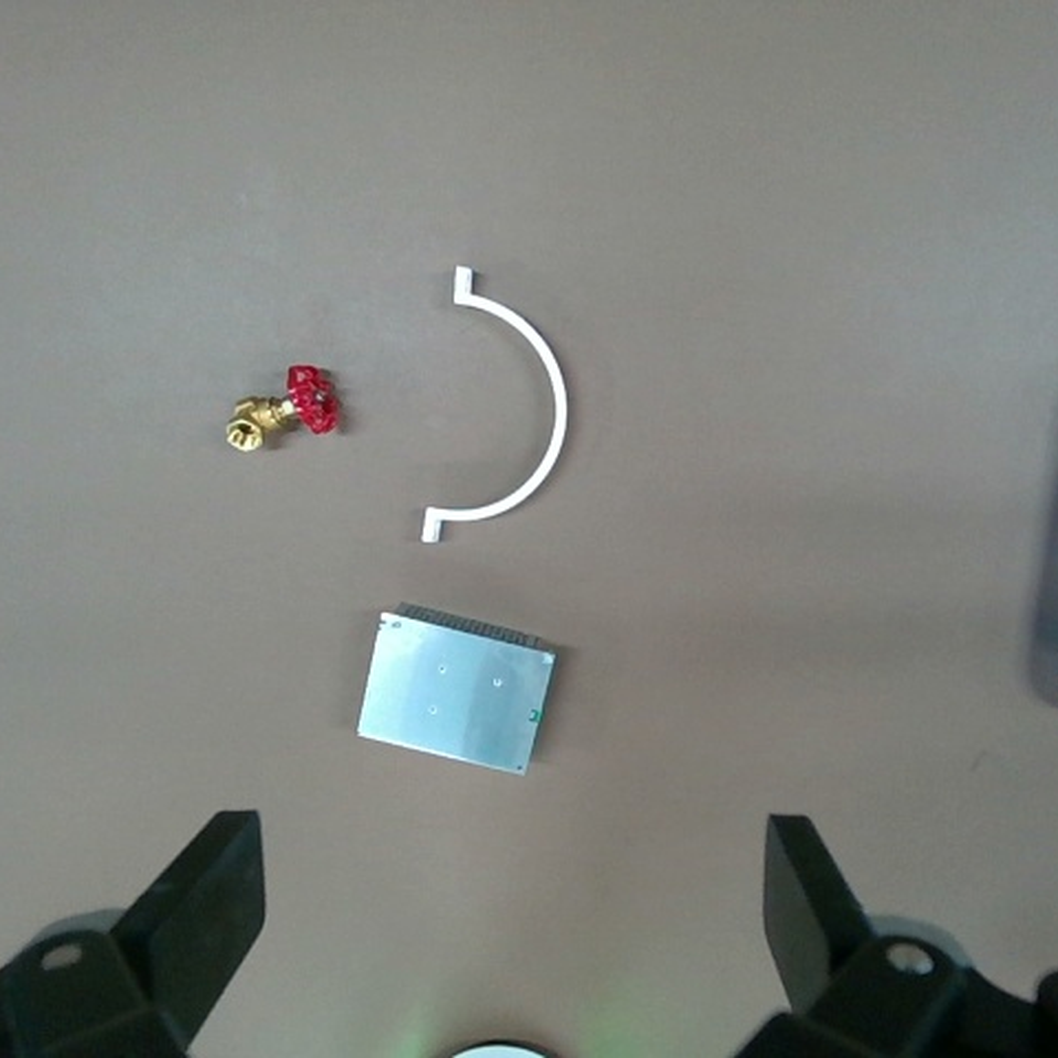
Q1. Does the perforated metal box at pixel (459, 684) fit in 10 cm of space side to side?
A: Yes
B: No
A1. B

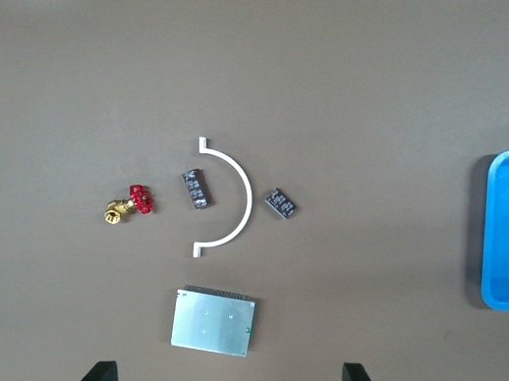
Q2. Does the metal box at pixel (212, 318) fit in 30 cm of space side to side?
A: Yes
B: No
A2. A

